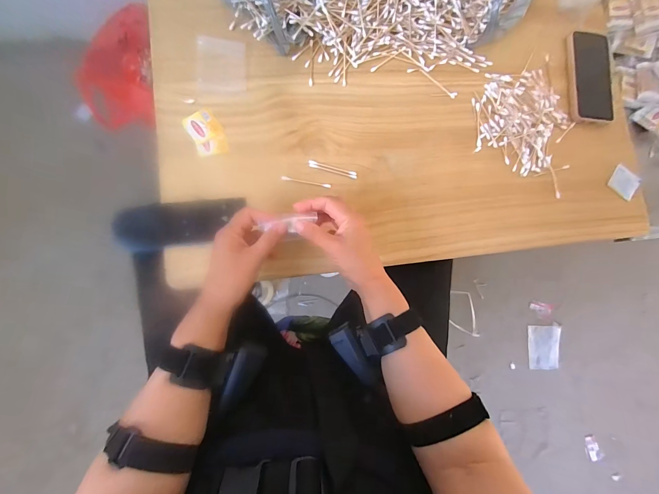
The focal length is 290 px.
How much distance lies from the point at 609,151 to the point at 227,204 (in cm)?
65.0

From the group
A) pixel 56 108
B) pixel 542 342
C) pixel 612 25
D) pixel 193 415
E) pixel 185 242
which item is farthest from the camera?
pixel 542 342

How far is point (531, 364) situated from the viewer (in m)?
1.06

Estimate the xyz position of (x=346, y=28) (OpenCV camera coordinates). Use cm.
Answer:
(2.6, -33.0, 44.5)

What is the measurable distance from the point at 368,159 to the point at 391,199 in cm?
7.0

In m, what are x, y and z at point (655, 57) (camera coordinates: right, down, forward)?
(0.645, -0.377, 0.583)

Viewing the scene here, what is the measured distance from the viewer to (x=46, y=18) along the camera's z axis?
0.82m

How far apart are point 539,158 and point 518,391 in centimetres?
94.1

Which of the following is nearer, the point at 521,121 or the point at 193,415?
the point at 193,415

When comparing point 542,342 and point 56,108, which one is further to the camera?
point 542,342

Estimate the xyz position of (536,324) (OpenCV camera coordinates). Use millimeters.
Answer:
(745, 279, 1059)

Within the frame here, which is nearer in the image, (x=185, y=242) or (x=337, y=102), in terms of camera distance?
(x=185, y=242)

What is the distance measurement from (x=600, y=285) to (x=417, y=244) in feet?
3.97

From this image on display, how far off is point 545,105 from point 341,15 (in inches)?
14.56

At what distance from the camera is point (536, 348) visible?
1061 mm

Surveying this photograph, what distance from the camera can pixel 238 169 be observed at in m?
0.41

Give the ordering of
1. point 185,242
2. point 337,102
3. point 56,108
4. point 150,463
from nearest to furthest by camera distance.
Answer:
point 150,463 → point 185,242 → point 337,102 → point 56,108

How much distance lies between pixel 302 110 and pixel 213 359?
0.36 m

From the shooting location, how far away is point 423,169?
1.520 feet

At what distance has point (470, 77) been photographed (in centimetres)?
49.1

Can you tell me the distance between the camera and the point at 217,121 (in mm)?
420

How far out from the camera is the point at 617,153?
521mm

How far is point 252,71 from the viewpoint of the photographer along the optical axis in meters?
0.44
